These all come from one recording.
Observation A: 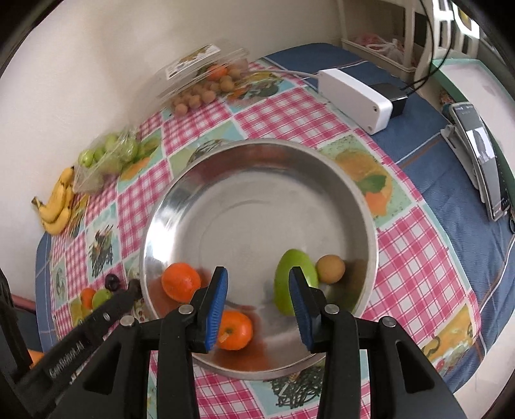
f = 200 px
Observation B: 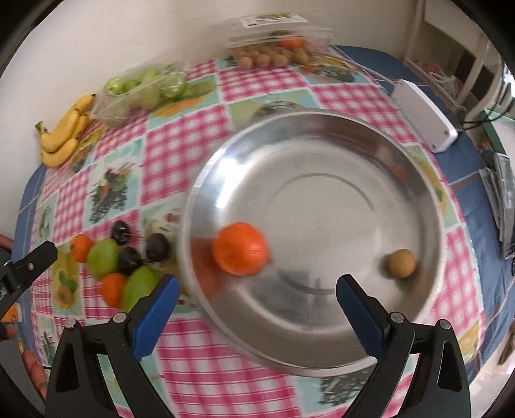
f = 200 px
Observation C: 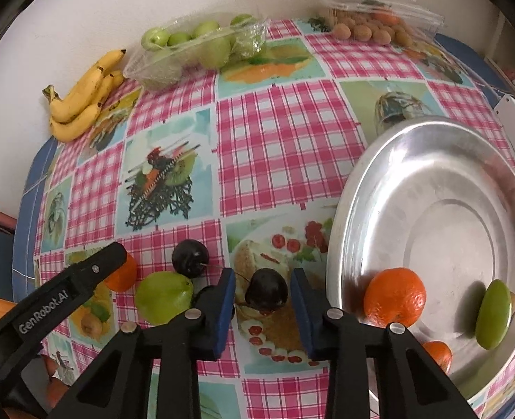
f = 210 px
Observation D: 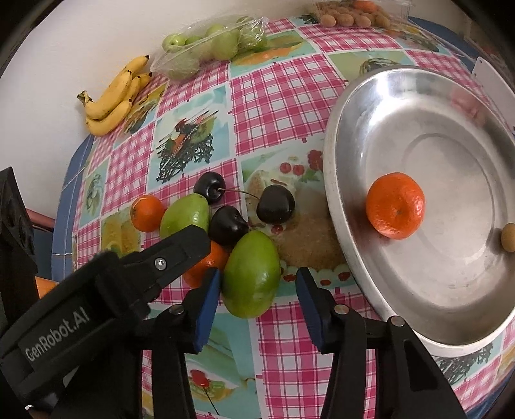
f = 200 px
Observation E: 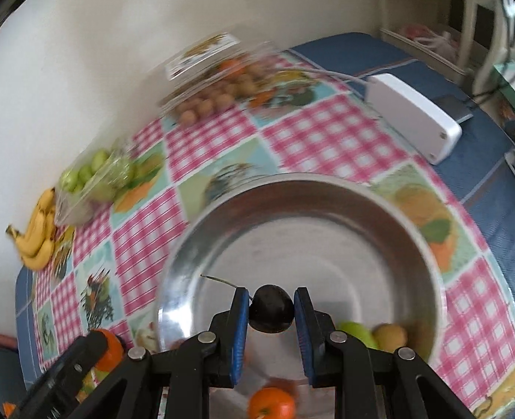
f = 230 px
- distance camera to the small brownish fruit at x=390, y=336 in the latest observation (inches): 4.7
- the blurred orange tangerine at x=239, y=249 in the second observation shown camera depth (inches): 5.3
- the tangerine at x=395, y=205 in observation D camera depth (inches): 3.5
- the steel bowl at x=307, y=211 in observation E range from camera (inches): 7.7
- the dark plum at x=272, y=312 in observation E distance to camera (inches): 4.4
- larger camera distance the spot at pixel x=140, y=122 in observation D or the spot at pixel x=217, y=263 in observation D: spot at pixel x=140, y=122 in observation D
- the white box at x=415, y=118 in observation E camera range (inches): 6.9
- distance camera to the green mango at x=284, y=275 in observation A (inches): 5.9
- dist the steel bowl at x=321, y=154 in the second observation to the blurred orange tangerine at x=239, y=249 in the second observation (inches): 5.1
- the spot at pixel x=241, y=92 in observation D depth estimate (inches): 7.4
